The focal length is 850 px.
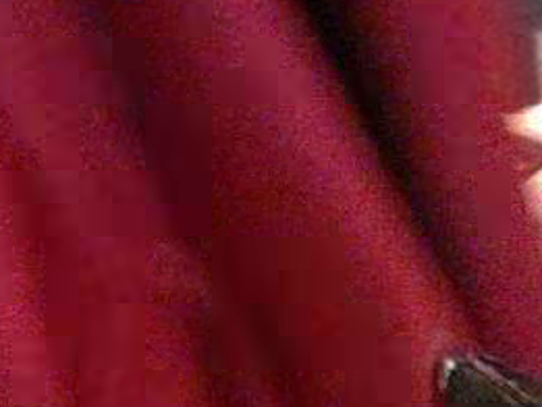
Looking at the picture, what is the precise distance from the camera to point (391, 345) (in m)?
0.108

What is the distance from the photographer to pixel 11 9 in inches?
3.81

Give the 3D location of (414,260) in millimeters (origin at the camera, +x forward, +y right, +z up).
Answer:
(109, 18, -7)

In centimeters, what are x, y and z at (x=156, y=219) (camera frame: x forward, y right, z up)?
(10.9, -1.5, -0.2)

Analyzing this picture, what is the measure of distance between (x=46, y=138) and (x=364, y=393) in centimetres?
5.2

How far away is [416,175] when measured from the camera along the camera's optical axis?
0.110m

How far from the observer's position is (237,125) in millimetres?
102

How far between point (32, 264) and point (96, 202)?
0.037ft

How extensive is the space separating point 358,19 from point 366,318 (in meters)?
0.036

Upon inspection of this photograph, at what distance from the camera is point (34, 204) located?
10.1 cm

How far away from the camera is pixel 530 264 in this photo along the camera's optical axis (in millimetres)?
113

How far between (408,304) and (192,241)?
2.8 cm

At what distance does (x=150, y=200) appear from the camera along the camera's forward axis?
108 millimetres

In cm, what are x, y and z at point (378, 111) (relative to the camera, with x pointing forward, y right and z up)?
(10.8, 1.3, 1.1)

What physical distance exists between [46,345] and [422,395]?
0.048m

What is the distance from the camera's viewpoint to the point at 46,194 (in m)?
0.102

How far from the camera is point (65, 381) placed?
0.104m

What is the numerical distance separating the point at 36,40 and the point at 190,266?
0.035m
